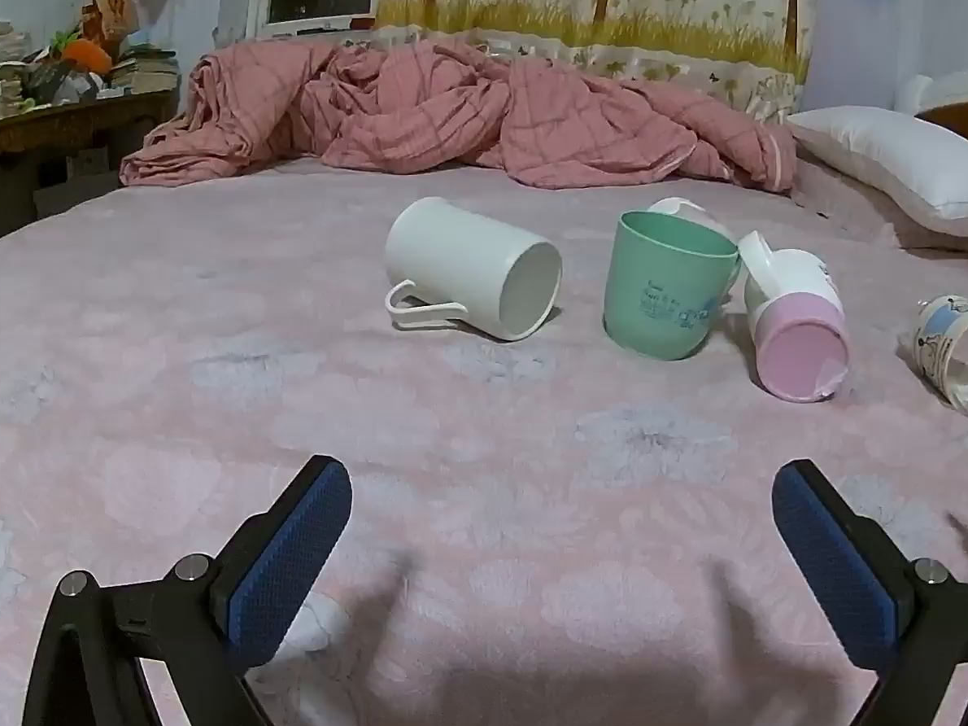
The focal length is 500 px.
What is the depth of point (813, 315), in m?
0.278
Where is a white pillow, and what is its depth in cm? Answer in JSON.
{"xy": [951, 185], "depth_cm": 66.0}
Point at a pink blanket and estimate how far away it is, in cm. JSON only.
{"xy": [413, 108], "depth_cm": 92.1}
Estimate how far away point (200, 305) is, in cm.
31.9
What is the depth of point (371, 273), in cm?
41.5
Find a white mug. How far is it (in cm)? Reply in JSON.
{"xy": [486, 273], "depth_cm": 31.4}
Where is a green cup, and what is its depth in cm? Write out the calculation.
Location: (671, 277)
Endpoints: (609, 269), (719, 303)
Apparent size = sqrt((719 - 609)**2 + (303 - 269)**2) = 115 px
Real size ~ 8.1 cm
Distance = focal length * real size / apparent size = 500 * 8.1 / 115 = 35.2 cm
